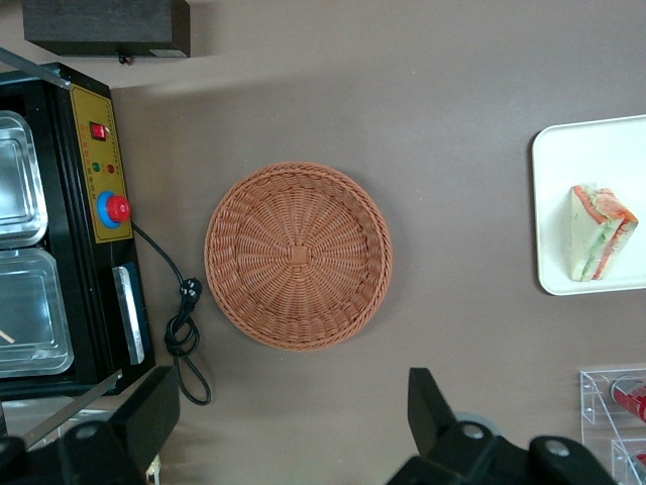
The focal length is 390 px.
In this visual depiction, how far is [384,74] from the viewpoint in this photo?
24.16 inches

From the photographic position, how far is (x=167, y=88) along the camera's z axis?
25.40 inches

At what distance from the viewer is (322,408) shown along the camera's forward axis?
0.687 m

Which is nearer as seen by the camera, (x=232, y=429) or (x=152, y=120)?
(x=152, y=120)

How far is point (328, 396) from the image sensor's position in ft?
2.242

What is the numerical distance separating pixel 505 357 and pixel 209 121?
2.059 feet

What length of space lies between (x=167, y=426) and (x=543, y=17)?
2.352ft

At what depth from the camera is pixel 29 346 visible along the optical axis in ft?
1.979

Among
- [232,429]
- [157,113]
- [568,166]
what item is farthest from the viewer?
[232,429]

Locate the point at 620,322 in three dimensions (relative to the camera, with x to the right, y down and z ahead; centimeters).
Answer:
(47.5, 12.1, 62.7)

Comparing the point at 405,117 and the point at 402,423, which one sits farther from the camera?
the point at 402,423

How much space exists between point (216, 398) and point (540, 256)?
0.603m

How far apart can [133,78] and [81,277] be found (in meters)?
0.338

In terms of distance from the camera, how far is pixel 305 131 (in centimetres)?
63.4

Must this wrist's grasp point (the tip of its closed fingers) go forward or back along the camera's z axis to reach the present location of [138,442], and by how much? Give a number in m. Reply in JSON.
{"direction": "back", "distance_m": 0.047}

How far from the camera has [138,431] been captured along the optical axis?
0.381ft

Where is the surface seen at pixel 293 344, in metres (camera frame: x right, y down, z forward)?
(-0.052, 0.153, 0.625)

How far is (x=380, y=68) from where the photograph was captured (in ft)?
2.011

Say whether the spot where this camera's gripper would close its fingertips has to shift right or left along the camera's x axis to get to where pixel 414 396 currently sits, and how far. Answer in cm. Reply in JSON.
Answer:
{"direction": "right", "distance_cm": 4.3}

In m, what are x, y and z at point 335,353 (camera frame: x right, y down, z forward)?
(0.017, 0.181, 0.673)

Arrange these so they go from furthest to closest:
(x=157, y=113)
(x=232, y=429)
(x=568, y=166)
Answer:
(x=232, y=429), (x=157, y=113), (x=568, y=166)

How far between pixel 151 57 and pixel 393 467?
0.811 meters

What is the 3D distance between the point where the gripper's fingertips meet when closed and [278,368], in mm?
550

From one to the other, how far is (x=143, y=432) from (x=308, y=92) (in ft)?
1.945

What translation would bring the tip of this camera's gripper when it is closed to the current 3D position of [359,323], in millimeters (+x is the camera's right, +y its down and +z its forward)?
(65, 66, 446)

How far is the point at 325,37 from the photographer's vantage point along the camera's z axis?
0.615 m
